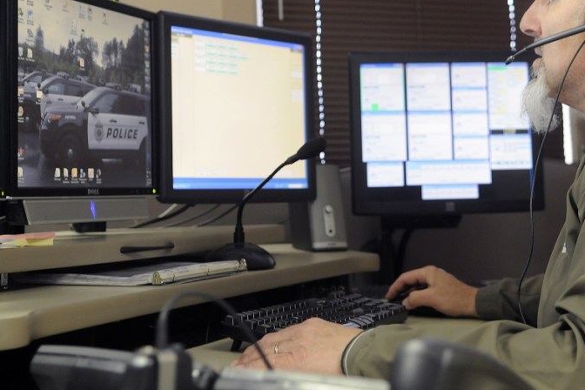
How far into the scene is the computer monitor at (79, 97), counting from the camera in meters? Just the number.
2.27

How far does the notepad at (137, 273) lie from the point of view of this shot in meters? Just the number.
2.05

